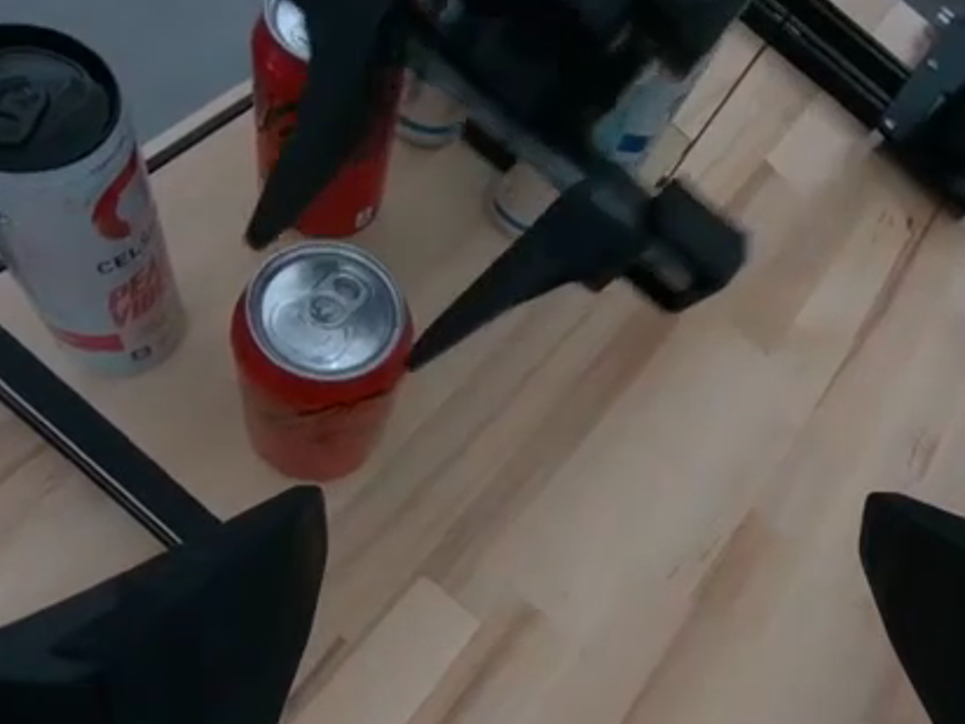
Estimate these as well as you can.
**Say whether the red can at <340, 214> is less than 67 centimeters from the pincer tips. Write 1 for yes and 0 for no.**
1

